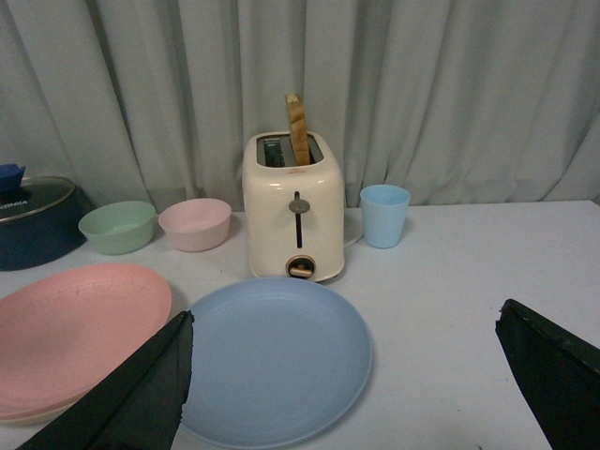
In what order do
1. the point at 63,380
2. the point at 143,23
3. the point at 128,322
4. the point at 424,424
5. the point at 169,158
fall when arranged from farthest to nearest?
the point at 169,158, the point at 143,23, the point at 128,322, the point at 63,380, the point at 424,424

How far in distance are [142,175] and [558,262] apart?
69.3cm

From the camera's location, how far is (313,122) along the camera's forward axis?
599 mm

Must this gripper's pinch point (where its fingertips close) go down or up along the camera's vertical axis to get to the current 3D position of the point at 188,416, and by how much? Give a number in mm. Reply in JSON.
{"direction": "down", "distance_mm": 150}

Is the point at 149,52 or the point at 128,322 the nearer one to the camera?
the point at 128,322

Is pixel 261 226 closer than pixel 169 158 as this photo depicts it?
Yes

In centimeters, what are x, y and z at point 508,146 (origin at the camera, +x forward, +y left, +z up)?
(65.2, -36.6, 14.6)

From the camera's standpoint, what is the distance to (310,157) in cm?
52.5

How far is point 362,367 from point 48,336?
0.37 metres

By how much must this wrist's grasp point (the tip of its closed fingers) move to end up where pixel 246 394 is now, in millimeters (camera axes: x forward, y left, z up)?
(270, 62, -142)

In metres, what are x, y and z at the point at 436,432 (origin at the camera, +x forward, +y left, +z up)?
(0.336, -0.123, -0.185)

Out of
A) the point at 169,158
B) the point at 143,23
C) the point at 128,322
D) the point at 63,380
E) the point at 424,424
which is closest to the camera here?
the point at 424,424

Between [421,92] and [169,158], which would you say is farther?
[169,158]

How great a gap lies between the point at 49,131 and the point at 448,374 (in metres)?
0.69

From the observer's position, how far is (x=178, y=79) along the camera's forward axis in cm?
57.1

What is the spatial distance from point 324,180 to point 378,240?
7.31 inches

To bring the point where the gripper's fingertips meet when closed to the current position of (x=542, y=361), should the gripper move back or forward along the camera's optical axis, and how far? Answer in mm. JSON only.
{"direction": "back", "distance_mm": 19}

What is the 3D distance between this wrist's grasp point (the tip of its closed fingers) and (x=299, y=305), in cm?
38.3

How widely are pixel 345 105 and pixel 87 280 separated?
45.8 centimetres

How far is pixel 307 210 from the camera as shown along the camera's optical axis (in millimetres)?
436

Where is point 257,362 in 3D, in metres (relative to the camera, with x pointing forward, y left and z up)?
(0.403, 0.047, -0.144)

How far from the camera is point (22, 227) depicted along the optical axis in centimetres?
53.9

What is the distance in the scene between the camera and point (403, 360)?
407mm

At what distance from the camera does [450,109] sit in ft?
2.02

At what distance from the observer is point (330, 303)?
1.514ft

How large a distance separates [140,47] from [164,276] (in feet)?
1.11

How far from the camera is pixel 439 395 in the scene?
36.8 centimetres
